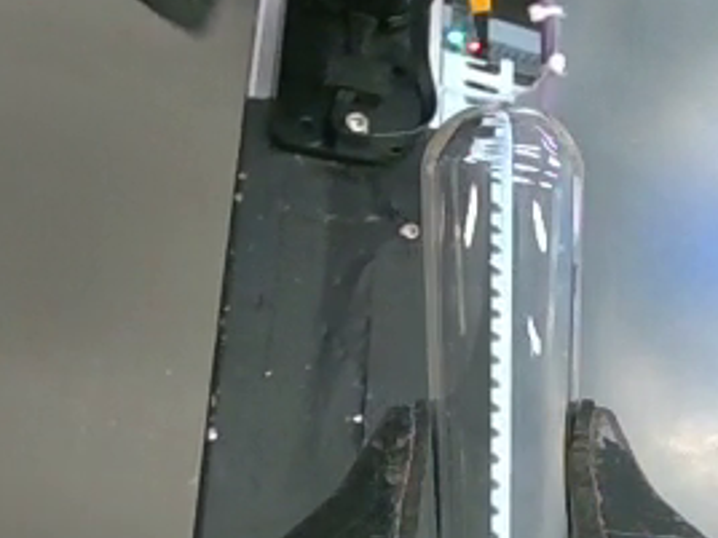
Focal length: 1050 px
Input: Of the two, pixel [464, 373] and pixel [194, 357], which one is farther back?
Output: Pixel [194, 357].
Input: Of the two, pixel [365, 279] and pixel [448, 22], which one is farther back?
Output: Pixel [448, 22].
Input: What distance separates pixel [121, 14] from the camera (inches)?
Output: 18.3 inches.
